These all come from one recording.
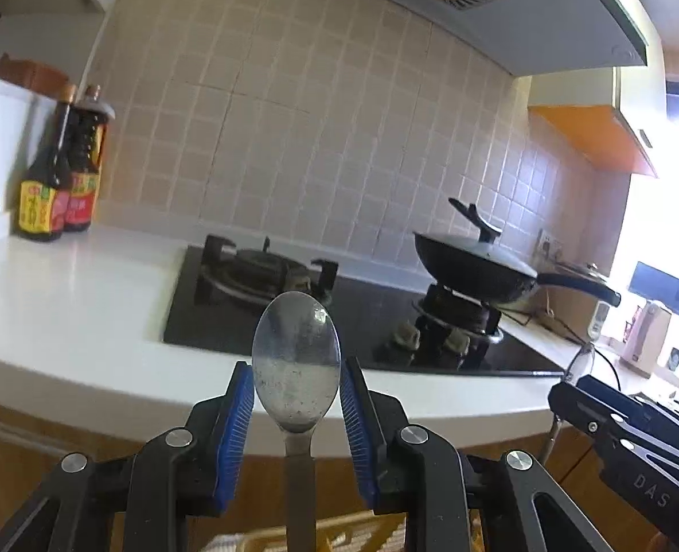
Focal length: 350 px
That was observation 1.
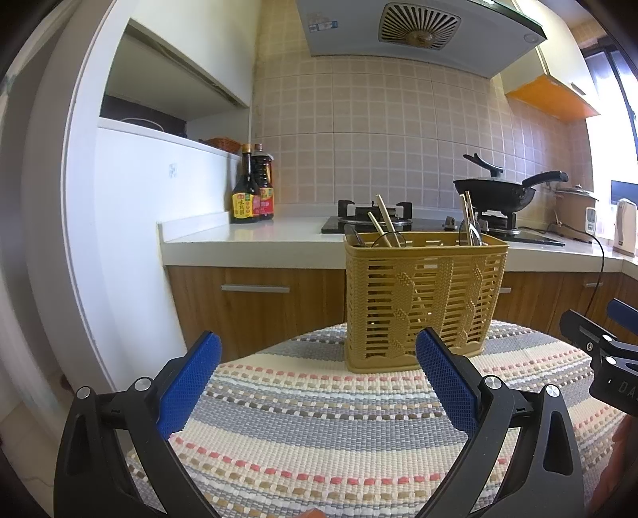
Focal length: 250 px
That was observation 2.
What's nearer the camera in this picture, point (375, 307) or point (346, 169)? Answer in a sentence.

I'd say point (375, 307).

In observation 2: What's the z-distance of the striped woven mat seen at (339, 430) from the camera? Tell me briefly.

Around 17.9 cm.

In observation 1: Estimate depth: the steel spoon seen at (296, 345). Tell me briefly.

Somewhere near 11.7 cm.

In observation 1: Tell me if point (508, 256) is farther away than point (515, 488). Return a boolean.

True

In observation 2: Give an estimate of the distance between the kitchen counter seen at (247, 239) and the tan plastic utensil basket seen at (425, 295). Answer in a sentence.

My estimate is 33.2 cm.

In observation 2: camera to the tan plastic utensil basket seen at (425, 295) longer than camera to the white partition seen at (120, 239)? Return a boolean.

False

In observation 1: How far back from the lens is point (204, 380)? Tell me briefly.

Approximately 26.9 cm.

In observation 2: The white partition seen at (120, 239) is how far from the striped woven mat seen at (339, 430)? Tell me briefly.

Straight line: 44.9 cm.

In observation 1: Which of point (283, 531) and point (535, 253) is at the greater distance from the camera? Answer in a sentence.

It would be point (535, 253).

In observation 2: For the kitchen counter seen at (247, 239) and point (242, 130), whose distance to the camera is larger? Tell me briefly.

Probably point (242, 130).

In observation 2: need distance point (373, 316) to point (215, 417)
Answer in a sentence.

My estimate is 18.7 cm.

